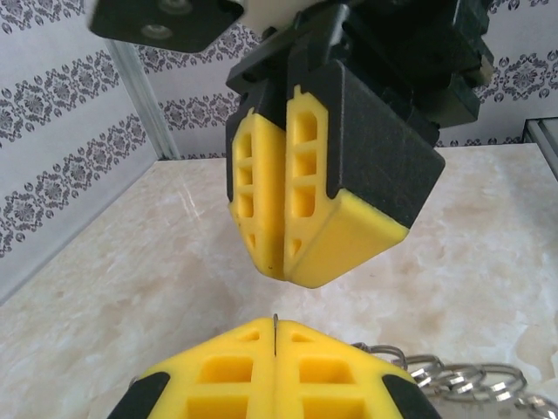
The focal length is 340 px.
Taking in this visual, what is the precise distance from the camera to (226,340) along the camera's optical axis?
0.078 meters

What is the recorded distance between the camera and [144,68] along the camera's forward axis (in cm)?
73.2

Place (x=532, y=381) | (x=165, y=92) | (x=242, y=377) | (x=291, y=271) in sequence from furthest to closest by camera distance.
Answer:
(x=165, y=92), (x=532, y=381), (x=291, y=271), (x=242, y=377)

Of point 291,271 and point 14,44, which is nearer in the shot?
point 291,271

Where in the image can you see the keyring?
(453, 375)

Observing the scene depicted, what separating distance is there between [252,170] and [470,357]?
26.4 cm

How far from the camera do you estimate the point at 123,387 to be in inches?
13.15

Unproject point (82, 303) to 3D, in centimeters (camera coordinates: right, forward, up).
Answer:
(-25.0, 44.5, -11.9)

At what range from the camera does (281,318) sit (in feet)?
1.176

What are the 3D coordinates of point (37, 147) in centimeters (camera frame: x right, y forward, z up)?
(-39.4, 56.6, 10.7)

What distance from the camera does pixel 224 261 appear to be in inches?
17.72

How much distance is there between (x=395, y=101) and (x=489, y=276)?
0.302 metres

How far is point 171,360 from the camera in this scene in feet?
0.230

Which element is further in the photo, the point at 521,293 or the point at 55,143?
the point at 55,143

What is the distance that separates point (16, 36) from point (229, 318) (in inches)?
21.90

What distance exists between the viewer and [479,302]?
0.320 m

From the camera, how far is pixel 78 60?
633 mm

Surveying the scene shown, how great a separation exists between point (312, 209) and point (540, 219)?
397mm
